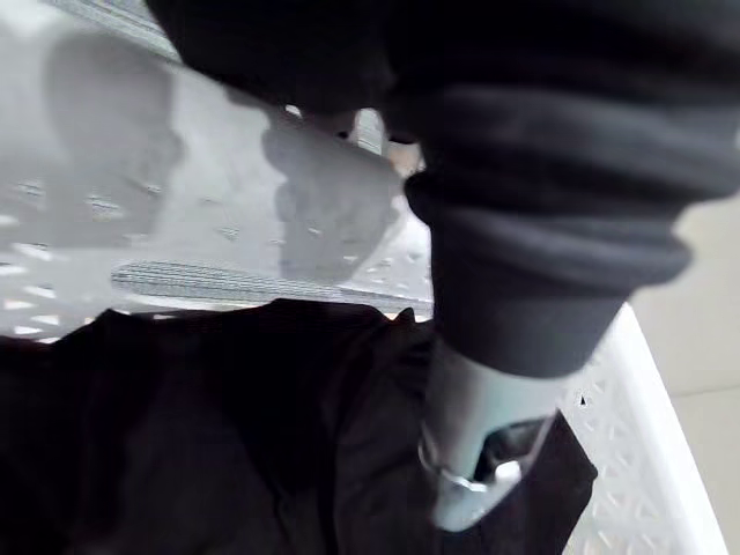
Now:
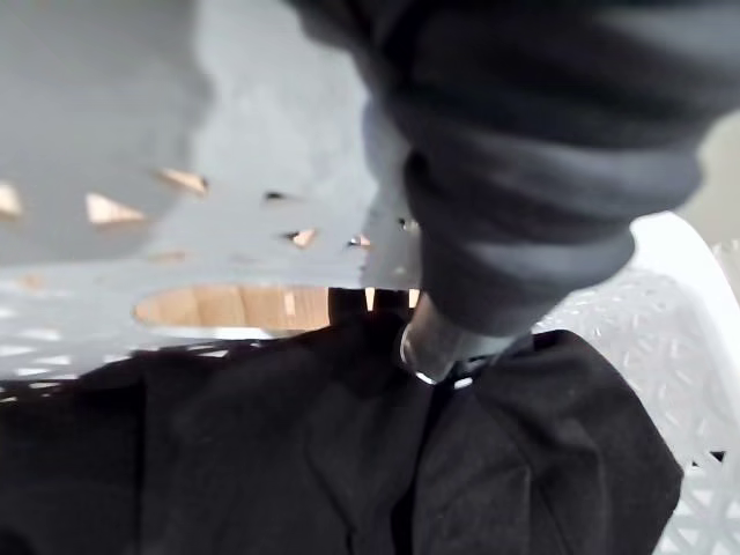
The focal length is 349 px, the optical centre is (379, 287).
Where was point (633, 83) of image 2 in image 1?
on the gripper
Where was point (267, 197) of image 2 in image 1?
moved
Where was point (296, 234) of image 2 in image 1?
moved
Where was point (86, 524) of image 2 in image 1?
out of view
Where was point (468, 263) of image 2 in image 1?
on the gripper
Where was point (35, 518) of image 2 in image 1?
out of view
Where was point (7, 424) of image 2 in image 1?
out of view
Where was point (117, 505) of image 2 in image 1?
out of view
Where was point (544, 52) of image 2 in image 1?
on the gripper
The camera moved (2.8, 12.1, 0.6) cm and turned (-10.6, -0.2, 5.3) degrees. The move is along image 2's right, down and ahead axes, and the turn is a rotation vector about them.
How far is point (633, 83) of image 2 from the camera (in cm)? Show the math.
In image 1: it moves with the camera, so can't triangulate
Depth by eye: about 3.8 cm
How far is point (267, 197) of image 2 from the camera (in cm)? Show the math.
In image 1: it moved, so can't triangulate
Depth by eye: about 6.9 cm
